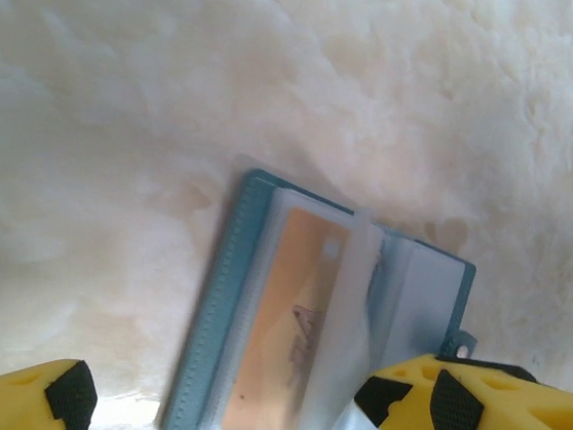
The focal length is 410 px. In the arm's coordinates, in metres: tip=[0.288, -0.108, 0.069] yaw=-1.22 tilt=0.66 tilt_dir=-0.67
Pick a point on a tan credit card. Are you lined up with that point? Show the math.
Tan credit card: pixel (280, 324)
Going straight down, the gripper lands at: (170, 314)
Gap right in the picture ~ 0.039 m
Gap up in the picture ~ -0.008 m
Picture right, in the arm's axes = (cos(yaw), sin(yaw)) = (cos(-1.22), sin(-1.22)) = (0.344, -0.939)
Picture up, in the arm's axes = (-sin(yaw), cos(yaw)) = (0.939, 0.344)
Move = gap right * picture right + gap up * picture up = 0.039 * (0.344, -0.939) + (-0.008) * (0.939, 0.344) = (0.006, -0.039) m
Target = tip + move = (0.288, -0.108) + (0.006, -0.039) = (0.294, -0.147) m
Length of the move = sqrt(0.006**2 + (-0.039)**2) = 0.039 m
Lined up (within 0.02 m)? 0.039 >= 0.02, so no
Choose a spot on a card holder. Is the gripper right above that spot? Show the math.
Card holder: pixel (204, 324)
Going straight down, the gripper lands at: (170, 314)
Gap right in the picture ~ 0.011 m
Gap up in the picture ~ -0.005 m
Picture right, in the arm's axes = (cos(yaw), sin(yaw)) = (cos(-1.22), sin(-1.22)) = (0.344, -0.939)
Picture up, in the arm's axes = (-sin(yaw), cos(yaw)) = (0.939, 0.344)
Move = gap right * picture right + gap up * picture up = 0.011 * (0.344, -0.939) + (-0.005) * (0.939, 0.344) = (-0.001, -0.012) m
Target = tip + move = (0.288, -0.108) + (-0.001, -0.012) = (0.287, -0.120) m
Length of the move = sqrt((-0.001)**2 + (-0.012)**2) = 0.012 m
Lined up (within 0.02 m)? 0.012 < 0.02, so yes
